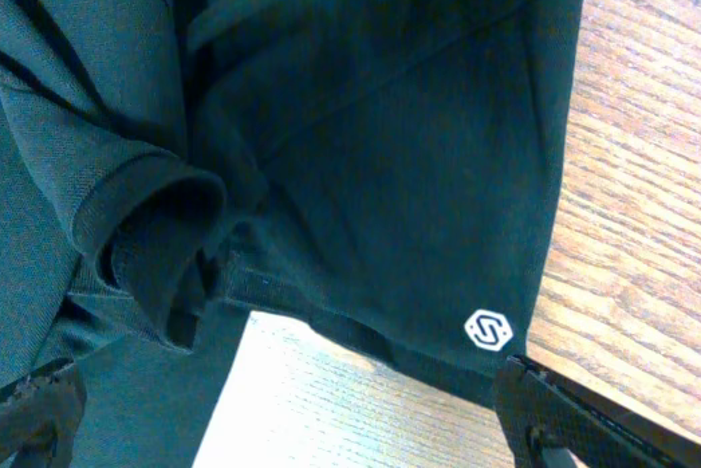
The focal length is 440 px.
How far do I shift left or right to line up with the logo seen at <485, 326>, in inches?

3.4 in to the right

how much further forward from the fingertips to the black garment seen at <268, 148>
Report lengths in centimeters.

10.2 cm

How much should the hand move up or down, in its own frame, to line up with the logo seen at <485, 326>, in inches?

2.0 in down

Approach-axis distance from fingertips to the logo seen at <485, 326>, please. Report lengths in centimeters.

8.0 cm

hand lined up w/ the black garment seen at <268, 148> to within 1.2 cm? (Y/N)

N

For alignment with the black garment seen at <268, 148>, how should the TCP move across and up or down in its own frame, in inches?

0.3 in to the left and 0.9 in up

